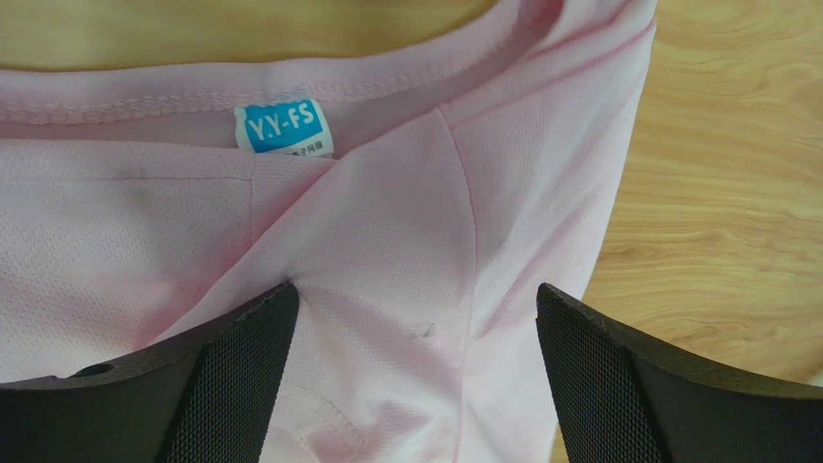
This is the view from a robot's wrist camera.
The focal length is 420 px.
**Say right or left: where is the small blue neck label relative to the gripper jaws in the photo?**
left

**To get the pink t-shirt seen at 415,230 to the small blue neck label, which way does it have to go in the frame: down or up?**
up

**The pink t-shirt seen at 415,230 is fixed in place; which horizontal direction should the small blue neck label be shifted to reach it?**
right

